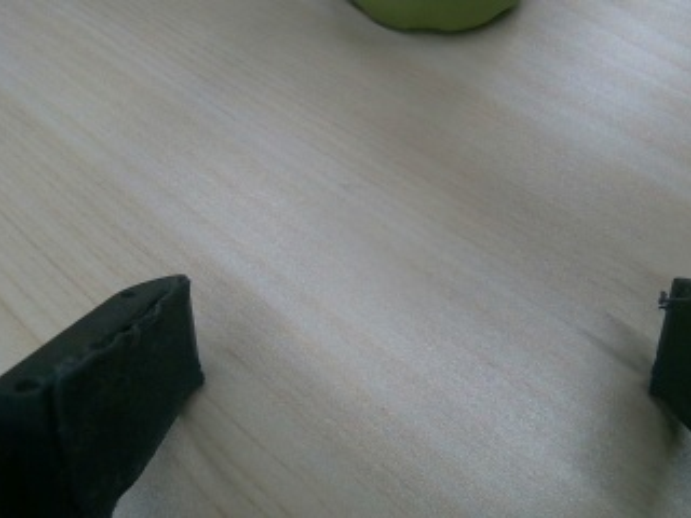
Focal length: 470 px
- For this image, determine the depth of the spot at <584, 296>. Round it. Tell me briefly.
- The distance between the lens and the spot at <584, 296> is 10 centimeters.
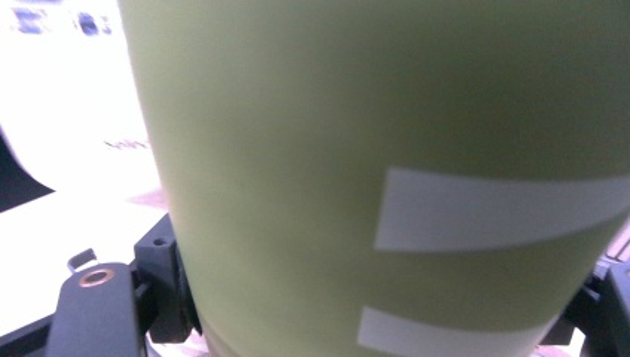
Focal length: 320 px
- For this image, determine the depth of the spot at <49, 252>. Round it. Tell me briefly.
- The distance between the lens and the spot at <49, 252> is 33 centimeters.
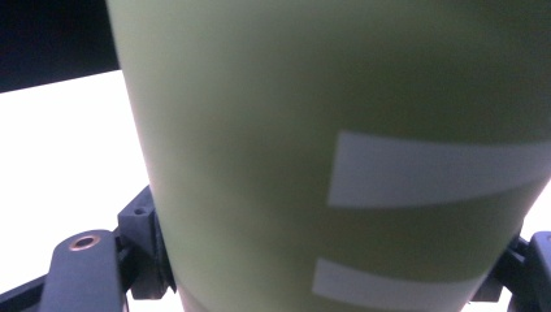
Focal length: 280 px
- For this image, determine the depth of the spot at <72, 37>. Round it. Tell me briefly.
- The distance between the lens and the spot at <72, 37> is 47 centimeters.
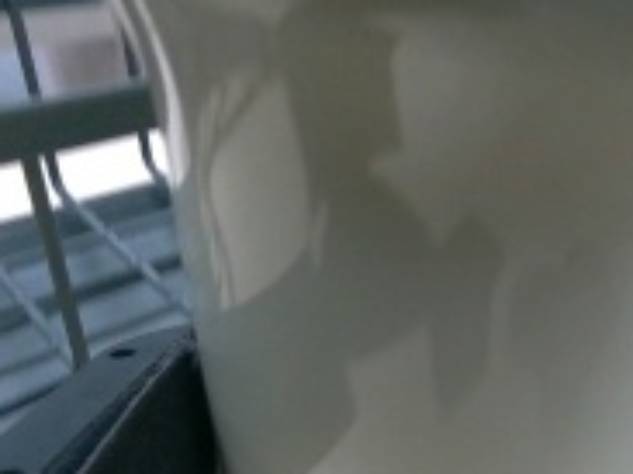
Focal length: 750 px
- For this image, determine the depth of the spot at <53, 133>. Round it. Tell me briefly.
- The distance between the lens and the spot at <53, 133> is 13 centimeters.
